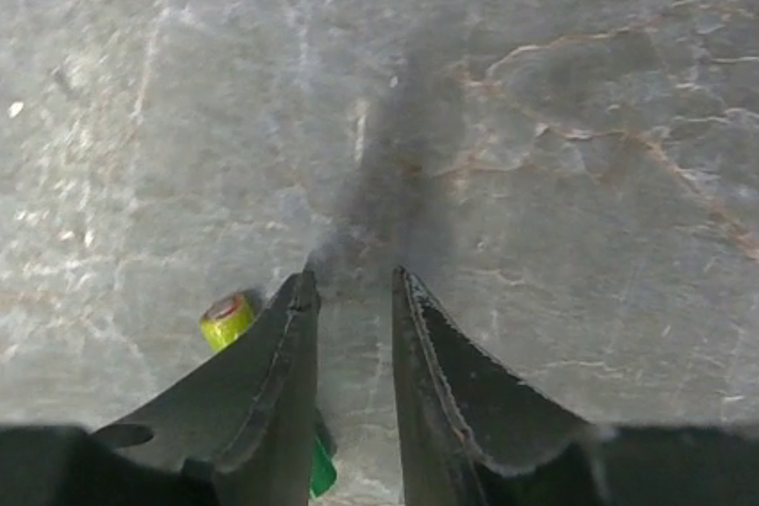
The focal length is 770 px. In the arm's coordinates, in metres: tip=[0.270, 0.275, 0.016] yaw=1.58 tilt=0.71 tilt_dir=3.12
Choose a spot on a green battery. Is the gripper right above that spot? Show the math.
Green battery: pixel (221, 321)
Going straight down, the gripper lands at: (353, 280)
Error right in the picture ≈ -0.026 m
Error up in the picture ≈ -0.008 m
Picture right, in the arm's axes = (cos(yaw), sin(yaw)) = (cos(1.58), sin(1.58)) = (-0.009, 1.000)
Picture up, in the arm's axes = (-sin(yaw), cos(yaw)) = (-1.000, -0.009)
Move = error right * picture right + error up * picture up = -0.026 * (-0.009, 1.000) + (-0.008) * (-1.000, -0.009) = (0.008, -0.026) m
Goal = tip + move = (0.270, 0.275) + (0.008, -0.026) = (0.278, 0.249) m
Length of the move = sqrt(0.008^2 + (-0.026)^2) = 0.027 m
Lined up (within 0.02 m)? 0.027 >= 0.02, so no
